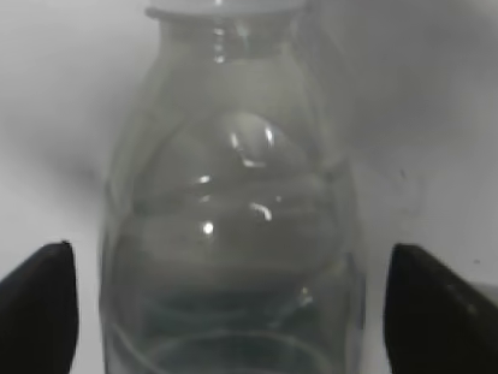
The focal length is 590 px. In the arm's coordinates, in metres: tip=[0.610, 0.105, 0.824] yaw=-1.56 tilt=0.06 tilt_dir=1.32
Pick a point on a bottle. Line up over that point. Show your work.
Bottle: at (233, 221)
Spot straight below the gripper: (235, 220)
Error right in the picture ≈ 0.000 m
Error up in the picture ≈ 0.000 m
Picture right, in the arm's axes = (cos(yaw), sin(yaw)) = (cos(-1.56), sin(-1.56)) = (0.011, -1.000)
Picture up, in the arm's axes = (-sin(yaw), cos(yaw)) = (1.000, 0.011)
Move = error right * picture right + error up * picture up = 0.000 * (0.011, -1.000) + 0.000 * (1.000, 0.011) = (0.000, 0.000) m
Goal = tip + move = (0.610, 0.105) + (0.000, 0.000) = (0.610, 0.105) m
Length of the move = sqrt(0.000^2 + 0.000^2) = 0.000 m
Already lined up (within 0.02 m)? 0.000 < 0.02, so yes
